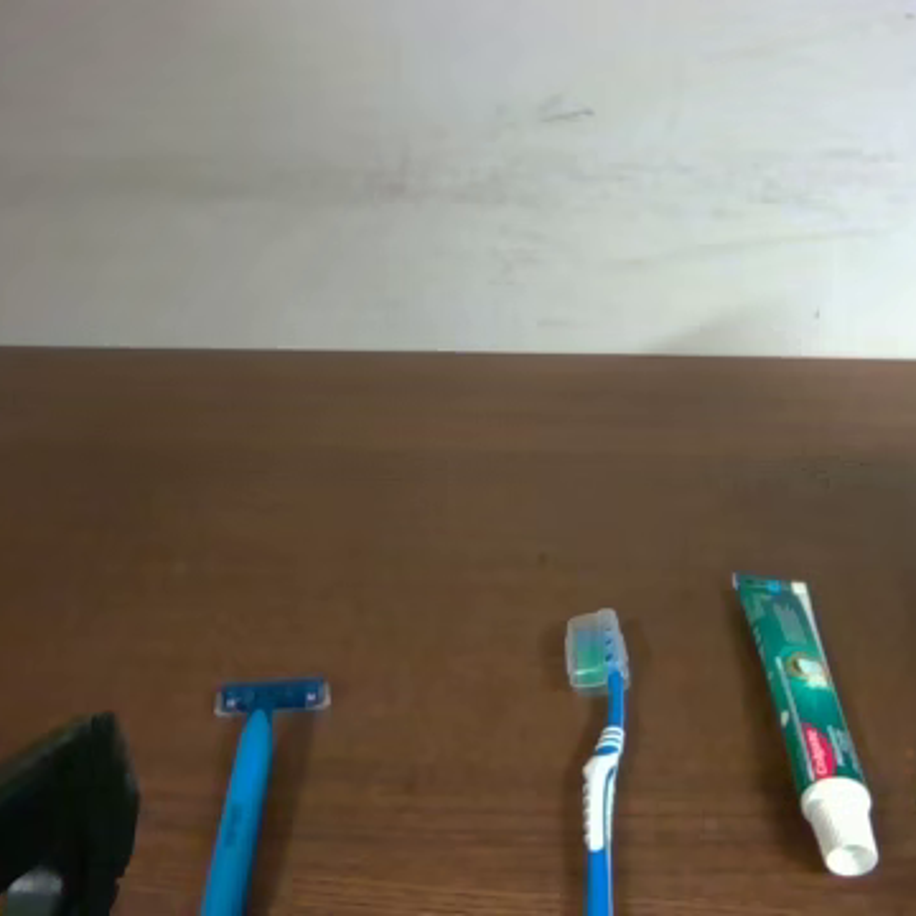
Question: Knock the toothpaste tube at (833, 797) into the toothbrush at (596, 647): which way does the toothbrush at (596, 647) go on camera, left or right? Format: JSON
Answer: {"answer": "left"}

Question: When swapping the toothpaste tube at (833, 797) and the blue razor at (258, 698), which object travels toward the left of the frame: the toothpaste tube at (833, 797) or the blue razor at (258, 698)? Format: JSON
Answer: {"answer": "the toothpaste tube"}

Question: Suppose a coordinate system puts the toothbrush at (596, 647) at a lower x than the blue razor at (258, 698). Toward which image side, left or right, does x increase? Format: JSON
Answer: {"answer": "left"}

Question: If y increases upward from the bottom of the image, is the y of the toothpaste tube at (833, 797) minus the y of the toothbrush at (596, 647) negative or positive? Format: JSON
Answer: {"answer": "negative"}

Question: Sorting by position in the frame with the highest in the image listed first, which of the toothbrush at (596, 647) or the toothpaste tube at (833, 797) comes first? Format: JSON
Answer: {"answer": "the toothbrush"}

